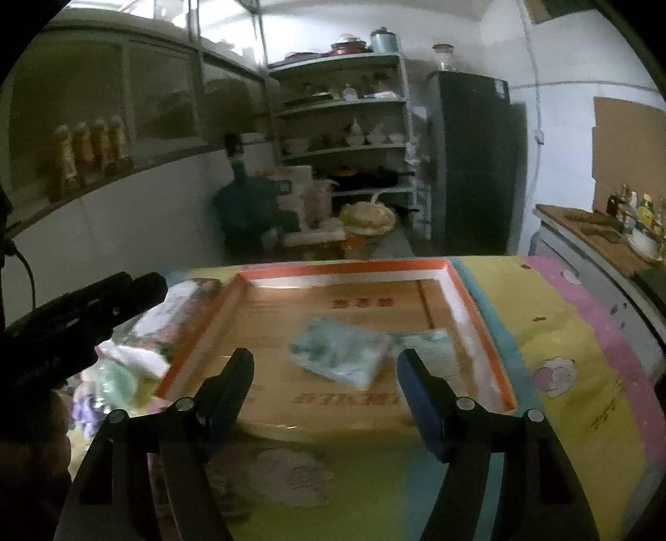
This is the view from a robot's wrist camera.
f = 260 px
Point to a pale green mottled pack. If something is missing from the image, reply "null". <341, 354>
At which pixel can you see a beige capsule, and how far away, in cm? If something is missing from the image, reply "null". null
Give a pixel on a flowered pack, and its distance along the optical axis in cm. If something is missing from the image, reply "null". <175, 312>, 25.5 cm
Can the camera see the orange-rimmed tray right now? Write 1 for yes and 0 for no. 1
